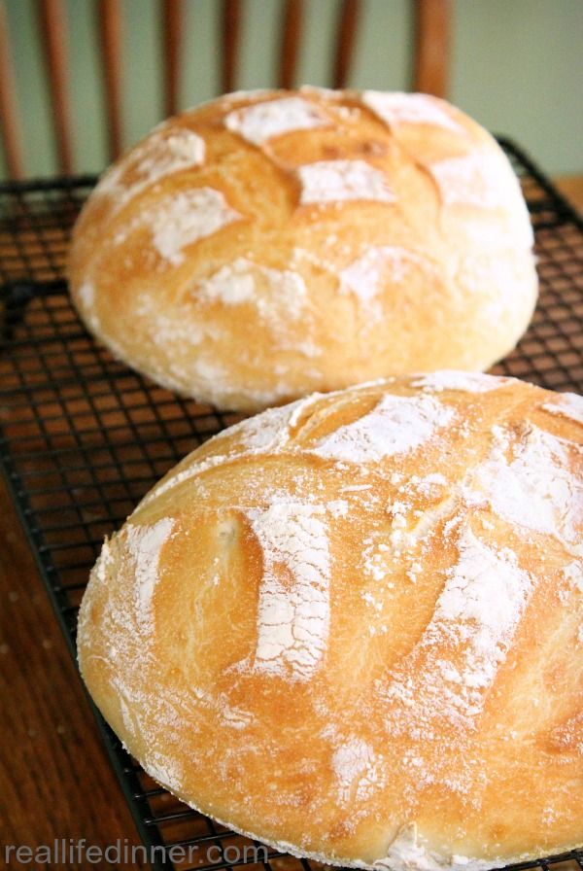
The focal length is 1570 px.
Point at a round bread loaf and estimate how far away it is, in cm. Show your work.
Pixel: (307, 247)
Endpoints: (70, 266), (529, 227)
Apparent size = √((529 - 70)² + (266 - 227)²) = 461 px
True size ≈ 21.0 cm
Depth = focal length × true size / apparent size = 1570 × 21.0 / 461 = 71.5 cm
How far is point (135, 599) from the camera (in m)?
0.583
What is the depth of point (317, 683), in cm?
54.4
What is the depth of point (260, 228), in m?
0.708
